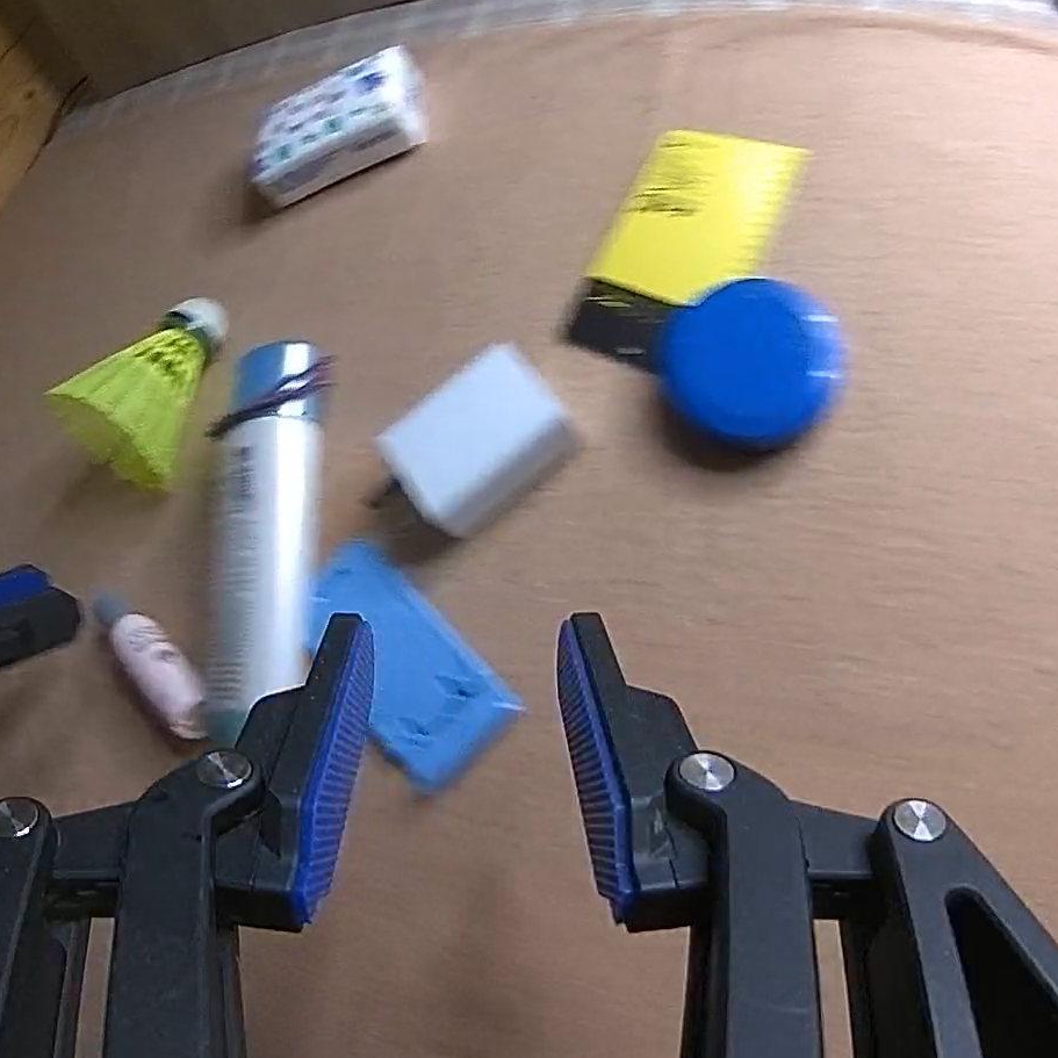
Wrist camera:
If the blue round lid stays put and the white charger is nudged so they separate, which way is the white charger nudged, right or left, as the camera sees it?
Left.
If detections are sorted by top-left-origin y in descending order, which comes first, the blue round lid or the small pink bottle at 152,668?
The small pink bottle.
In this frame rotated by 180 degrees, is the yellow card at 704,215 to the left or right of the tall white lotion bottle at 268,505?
Left.
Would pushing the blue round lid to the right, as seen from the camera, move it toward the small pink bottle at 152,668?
No.
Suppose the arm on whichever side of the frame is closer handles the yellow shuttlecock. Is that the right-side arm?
No.
